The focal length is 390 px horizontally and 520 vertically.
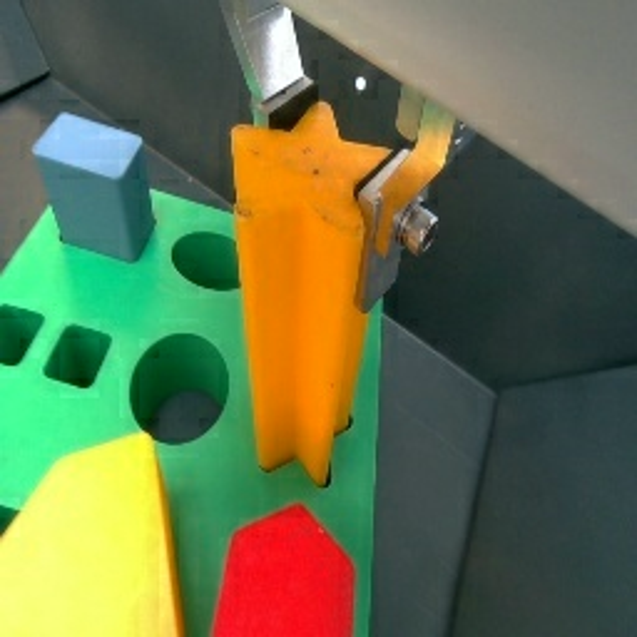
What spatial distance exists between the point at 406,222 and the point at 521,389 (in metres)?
0.239

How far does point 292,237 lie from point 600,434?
0.233 m

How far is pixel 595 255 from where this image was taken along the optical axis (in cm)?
24.3

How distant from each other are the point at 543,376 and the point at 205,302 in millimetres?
248

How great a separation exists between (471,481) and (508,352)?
0.080m

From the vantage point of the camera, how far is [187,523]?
16.9 centimetres

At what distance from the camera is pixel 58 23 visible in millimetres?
371

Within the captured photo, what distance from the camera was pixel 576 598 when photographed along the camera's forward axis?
196mm

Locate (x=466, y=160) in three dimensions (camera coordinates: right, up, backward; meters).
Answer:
(0.103, 0.079, -0.256)

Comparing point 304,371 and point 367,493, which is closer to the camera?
point 304,371

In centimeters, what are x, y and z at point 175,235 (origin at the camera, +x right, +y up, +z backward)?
(-9.2, 4.2, -26.2)

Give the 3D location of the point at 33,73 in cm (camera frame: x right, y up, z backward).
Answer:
(-28.0, 18.6, -38.8)

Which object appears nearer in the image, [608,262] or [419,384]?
[608,262]

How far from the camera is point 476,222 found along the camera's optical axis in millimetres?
269

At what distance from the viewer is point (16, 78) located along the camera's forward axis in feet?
1.236

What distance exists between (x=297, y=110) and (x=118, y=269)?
156mm

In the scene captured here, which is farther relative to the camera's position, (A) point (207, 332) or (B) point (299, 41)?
(B) point (299, 41)

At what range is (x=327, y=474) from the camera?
0.182 metres

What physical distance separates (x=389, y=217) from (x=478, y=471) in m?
0.221

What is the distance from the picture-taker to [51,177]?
0.697 feet

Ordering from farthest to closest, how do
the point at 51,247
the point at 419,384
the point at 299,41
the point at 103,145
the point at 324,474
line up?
1. the point at 419,384
2. the point at 299,41
3. the point at 51,247
4. the point at 103,145
5. the point at 324,474

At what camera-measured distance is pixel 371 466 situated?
0.632 ft

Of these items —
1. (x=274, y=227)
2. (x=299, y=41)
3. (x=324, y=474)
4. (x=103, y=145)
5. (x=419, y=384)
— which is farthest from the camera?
(x=419, y=384)
